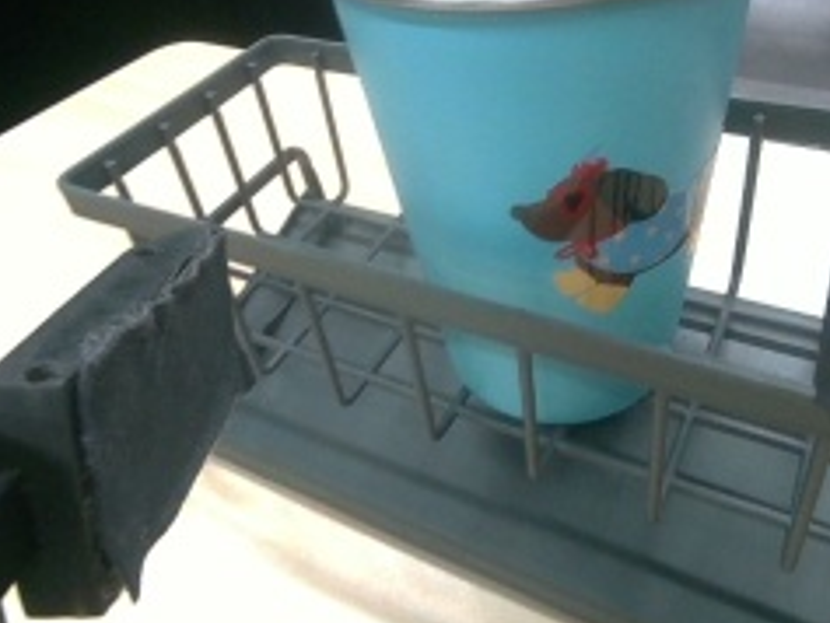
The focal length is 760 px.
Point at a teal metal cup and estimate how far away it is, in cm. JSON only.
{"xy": [607, 29], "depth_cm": 11.6}
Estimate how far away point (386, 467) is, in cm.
21.8
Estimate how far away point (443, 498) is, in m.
0.208
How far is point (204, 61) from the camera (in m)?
0.503
